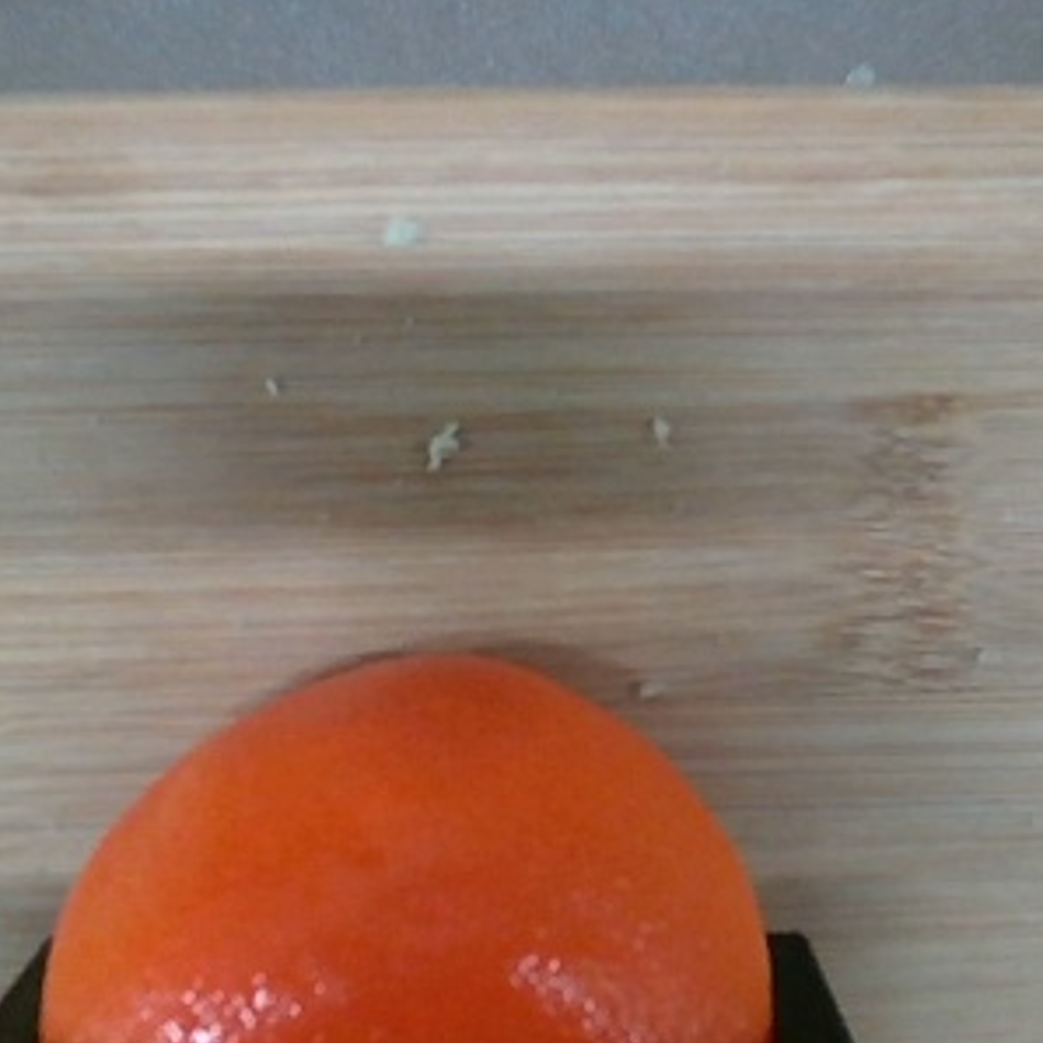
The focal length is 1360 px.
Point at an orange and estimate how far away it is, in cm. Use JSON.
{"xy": [411, 985], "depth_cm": 11.4}
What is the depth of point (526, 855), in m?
0.12
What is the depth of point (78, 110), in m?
0.15
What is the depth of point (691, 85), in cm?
16.3
